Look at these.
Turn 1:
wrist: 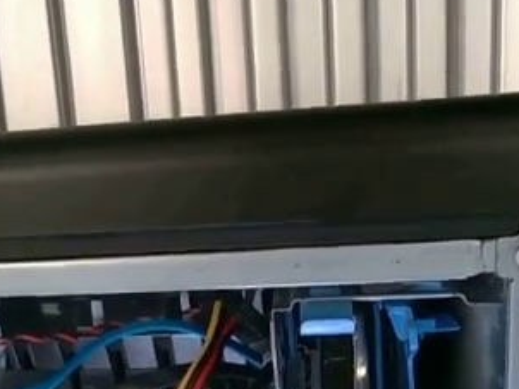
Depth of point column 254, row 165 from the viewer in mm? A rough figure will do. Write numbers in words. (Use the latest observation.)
One hundred ninety-three millimetres.
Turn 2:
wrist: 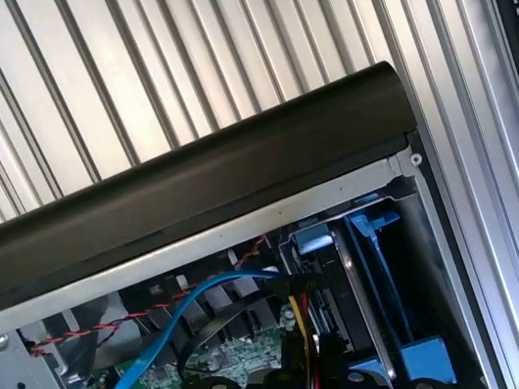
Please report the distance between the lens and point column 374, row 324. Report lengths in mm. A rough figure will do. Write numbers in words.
One hundred ninety-four millimetres.
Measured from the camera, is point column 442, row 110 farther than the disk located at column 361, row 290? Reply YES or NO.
YES.
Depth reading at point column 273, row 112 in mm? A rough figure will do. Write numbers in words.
One hundred sixty-nine millimetres.
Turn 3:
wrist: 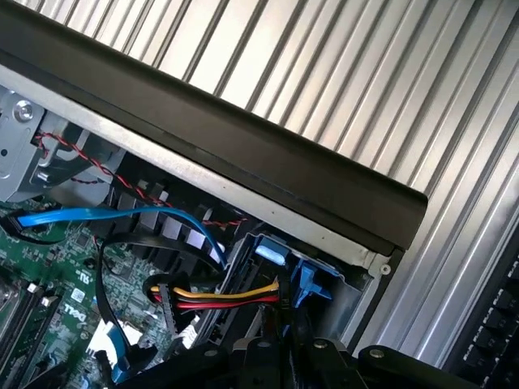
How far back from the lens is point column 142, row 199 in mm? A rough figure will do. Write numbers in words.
Two hundred thirty-six millimetres.
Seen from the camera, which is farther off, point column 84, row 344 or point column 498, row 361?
Point column 84, row 344.
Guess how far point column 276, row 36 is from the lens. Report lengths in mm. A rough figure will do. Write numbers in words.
Three hundred thirty-eight millimetres.
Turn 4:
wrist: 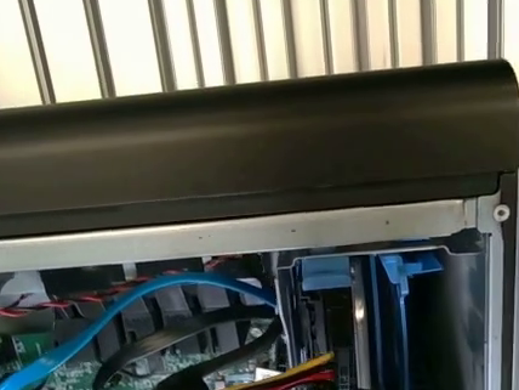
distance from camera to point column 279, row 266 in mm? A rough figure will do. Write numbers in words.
One hundred sixty millimetres.
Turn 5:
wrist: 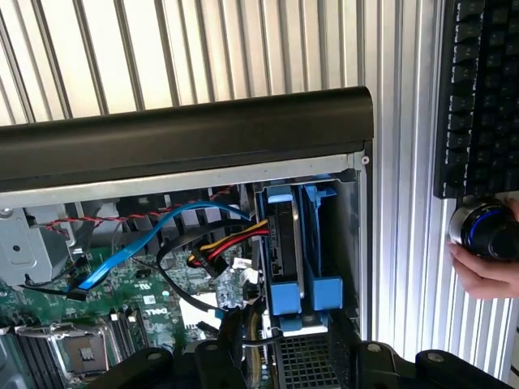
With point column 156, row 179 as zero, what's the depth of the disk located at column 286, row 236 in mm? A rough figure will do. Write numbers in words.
Thirty-three millimetres.
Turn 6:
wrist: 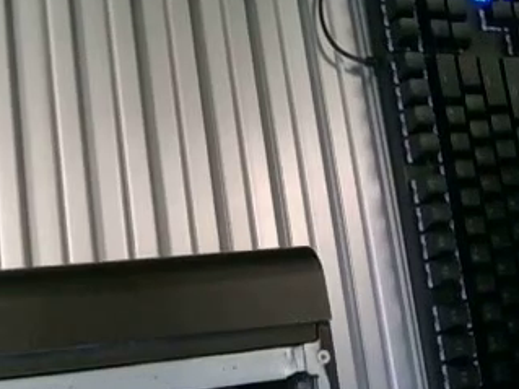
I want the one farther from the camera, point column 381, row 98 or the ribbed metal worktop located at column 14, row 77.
Point column 381, row 98.
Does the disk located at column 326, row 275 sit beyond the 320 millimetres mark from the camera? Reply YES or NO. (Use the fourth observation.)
NO.
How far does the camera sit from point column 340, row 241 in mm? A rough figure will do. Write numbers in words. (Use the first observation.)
One hundred ninety-four millimetres.
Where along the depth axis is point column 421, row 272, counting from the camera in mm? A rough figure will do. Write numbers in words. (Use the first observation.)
One hundred ninety-three millimetres.
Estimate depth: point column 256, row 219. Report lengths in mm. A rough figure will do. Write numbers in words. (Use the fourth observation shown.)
One hundred forty-three millimetres.
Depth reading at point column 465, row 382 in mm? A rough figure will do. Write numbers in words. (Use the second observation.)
One hundred eighty-seven millimetres.
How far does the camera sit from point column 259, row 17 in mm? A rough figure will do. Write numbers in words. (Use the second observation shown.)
Three hundred twenty-two millimetres.
